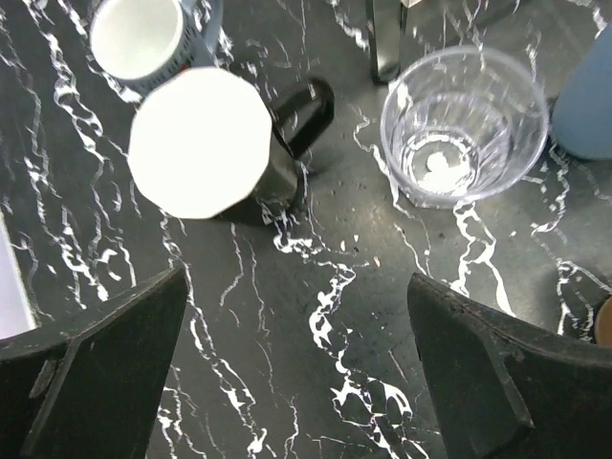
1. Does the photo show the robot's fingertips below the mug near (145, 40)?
Yes.
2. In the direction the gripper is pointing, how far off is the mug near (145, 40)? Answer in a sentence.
The approach depth from the fingertips to the mug near (145, 40) is about 175 mm.
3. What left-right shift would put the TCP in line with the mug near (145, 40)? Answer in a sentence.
The left-right offset of the mug near (145, 40) with respect to the end effector is 102 mm left.
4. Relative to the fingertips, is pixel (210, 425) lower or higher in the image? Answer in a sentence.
Pixel (210, 425) is lower in the image.
